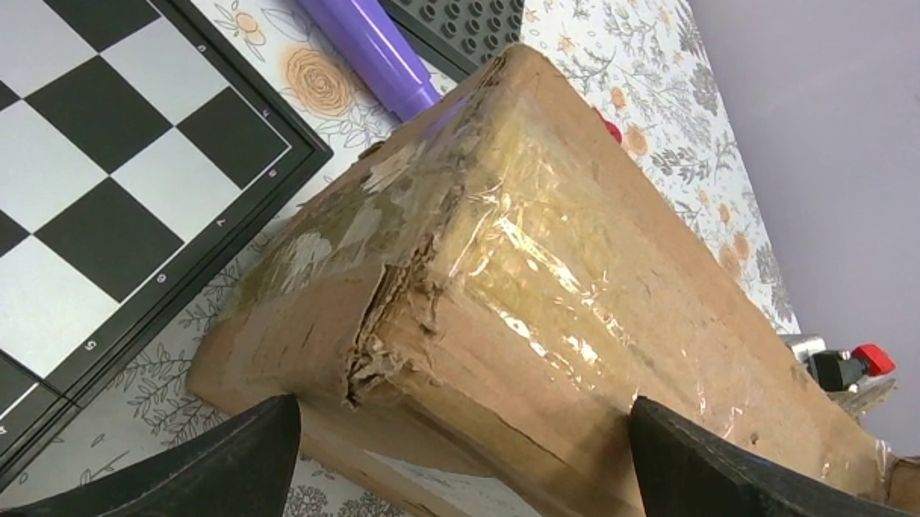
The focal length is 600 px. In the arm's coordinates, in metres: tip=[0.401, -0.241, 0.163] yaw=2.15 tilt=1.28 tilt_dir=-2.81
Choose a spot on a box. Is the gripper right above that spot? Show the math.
Box: at (466, 312)
Going straight down, the gripper lands at: (463, 412)
Gap right in the picture ≈ -0.025 m
Gap up in the picture ≈ 0.011 m
Picture right, in the arm's axes = (cos(yaw), sin(yaw)) = (cos(2.15), sin(2.15)) = (-0.547, 0.837)
Picture up, in the arm's axes = (-sin(yaw), cos(yaw)) = (-0.837, -0.547)
Move = gap right · picture right + gap up · picture up = -0.025 · (-0.547, 0.837) + 0.011 · (-0.837, -0.547) = (0.004, -0.027) m
Goal = tip + move = (0.401, -0.241) + (0.004, -0.027) = (0.405, -0.268) m
Length of the move = √(0.004² + (-0.027)²) = 0.027 m
Lined up (within 0.02 m)? 0.027 ≥ 0.02, so no
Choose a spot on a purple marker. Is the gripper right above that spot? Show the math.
Purple marker: at (338, 2)
Going straight down, the gripper lands at: (463, 412)
Gap right in the picture ≈ 0.002 m
Gap up in the picture ≈ 0.227 m
Picture right, in the arm's axes = (cos(yaw), sin(yaw)) = (cos(2.15), sin(2.15)) = (-0.547, 0.837)
Picture up, in the arm's axes = (-sin(yaw), cos(yaw)) = (-0.837, -0.547)
Move = gap right · picture right + gap up · picture up = 0.002 · (-0.547, 0.837) + 0.227 · (-0.837, -0.547) = (-0.191, -0.122) m
Goal = tip + move = (0.401, -0.241) + (-0.191, -0.122) = (0.210, -0.363) m
Length of the move = √((-0.191)² + (-0.122)²) = 0.227 m
Lined up (within 0.02 m)? 0.227 ≥ 0.02, so no
